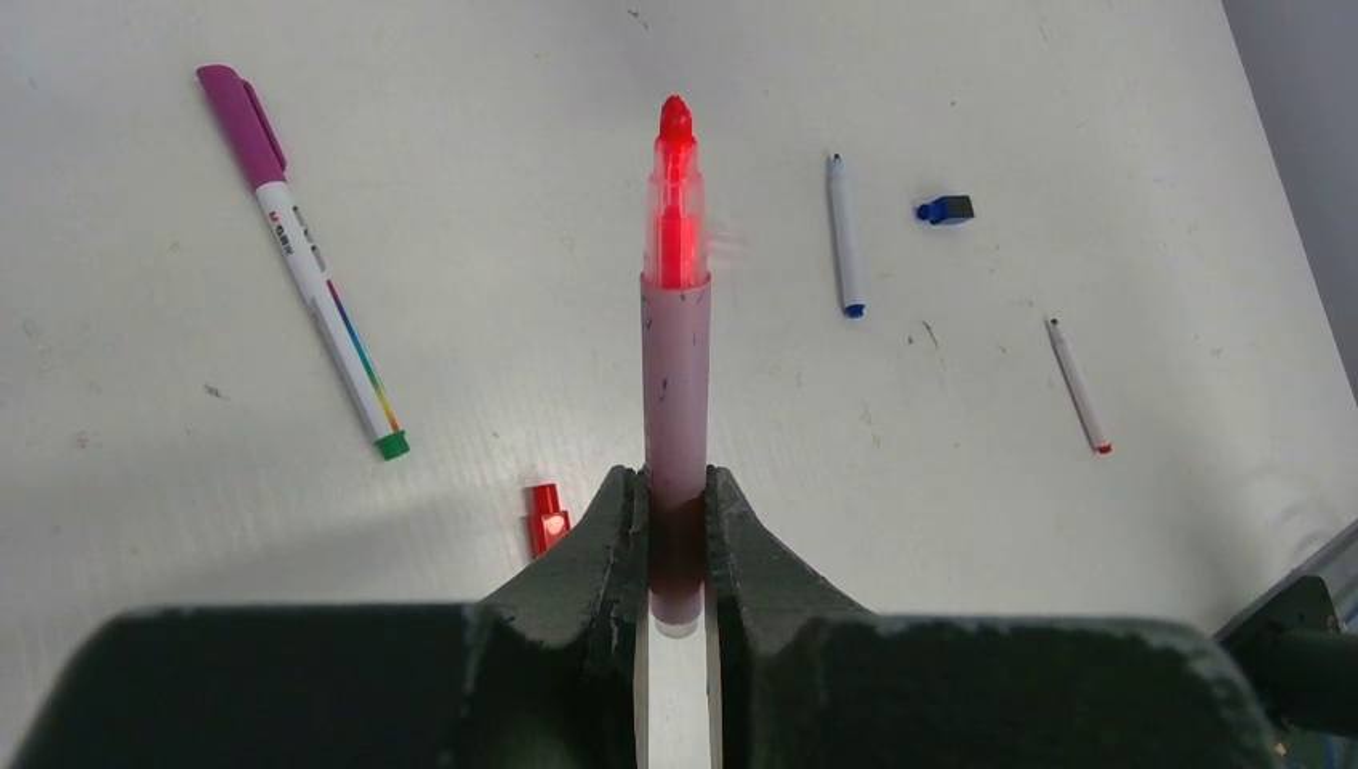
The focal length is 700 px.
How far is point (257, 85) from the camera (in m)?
0.238
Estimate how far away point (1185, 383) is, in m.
0.480
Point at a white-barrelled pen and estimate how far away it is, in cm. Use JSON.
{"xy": [1076, 385], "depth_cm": 41.7}
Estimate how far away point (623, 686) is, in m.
0.080
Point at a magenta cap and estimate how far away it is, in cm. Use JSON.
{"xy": [233, 96], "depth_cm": 22.6}
